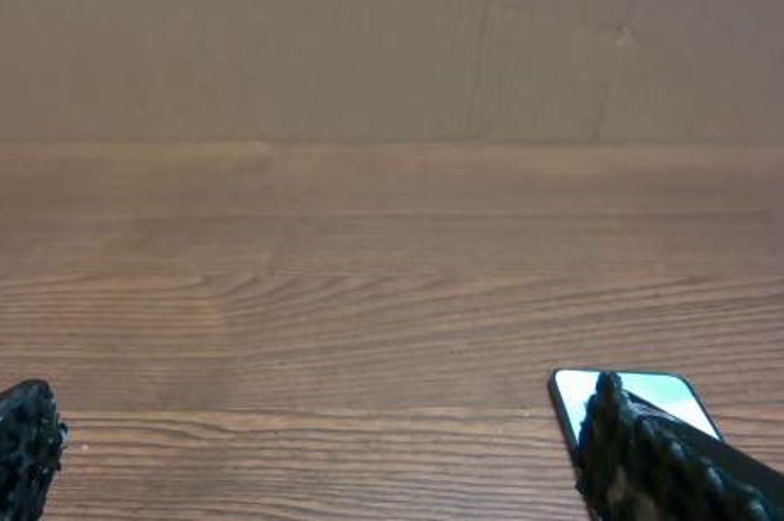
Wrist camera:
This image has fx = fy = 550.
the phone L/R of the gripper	right
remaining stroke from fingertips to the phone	0.158m
